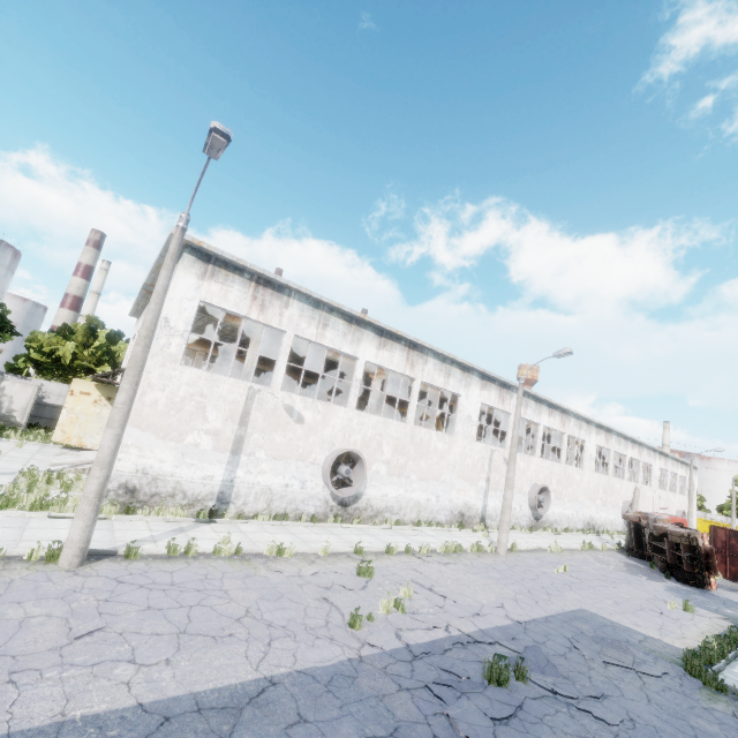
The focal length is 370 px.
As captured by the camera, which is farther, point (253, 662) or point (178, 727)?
point (253, 662)

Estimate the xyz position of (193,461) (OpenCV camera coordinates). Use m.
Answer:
(-6.63, 3.50, 13.91)

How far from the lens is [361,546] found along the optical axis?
47.8 feet

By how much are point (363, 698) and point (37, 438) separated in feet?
84.8

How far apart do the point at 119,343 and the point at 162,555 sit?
103ft

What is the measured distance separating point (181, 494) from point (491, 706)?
38.3 ft

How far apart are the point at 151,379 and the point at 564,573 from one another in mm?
19080

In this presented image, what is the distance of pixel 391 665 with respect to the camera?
275 inches

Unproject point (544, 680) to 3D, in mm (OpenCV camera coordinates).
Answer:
(3587, 6363, 7527)

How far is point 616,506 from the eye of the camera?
36.9 metres

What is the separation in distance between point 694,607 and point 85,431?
102ft

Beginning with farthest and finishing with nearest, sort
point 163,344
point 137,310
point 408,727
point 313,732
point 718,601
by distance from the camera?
point 137,310, point 718,601, point 163,344, point 408,727, point 313,732

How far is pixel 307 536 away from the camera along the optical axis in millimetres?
14258

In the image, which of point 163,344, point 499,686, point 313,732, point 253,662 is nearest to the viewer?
point 313,732

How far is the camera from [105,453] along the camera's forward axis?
8641 millimetres

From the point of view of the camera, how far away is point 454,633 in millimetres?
8703

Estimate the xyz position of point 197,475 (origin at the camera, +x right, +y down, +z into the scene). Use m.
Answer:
(-6.49, 4.04, 13.98)

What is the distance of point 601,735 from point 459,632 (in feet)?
10.3

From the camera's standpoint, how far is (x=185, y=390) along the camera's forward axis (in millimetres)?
13836

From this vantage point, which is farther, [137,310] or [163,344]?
[137,310]

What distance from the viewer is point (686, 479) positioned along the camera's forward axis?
170ft

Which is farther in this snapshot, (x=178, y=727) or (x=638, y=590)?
(x=638, y=590)

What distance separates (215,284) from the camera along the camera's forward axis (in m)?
14.6
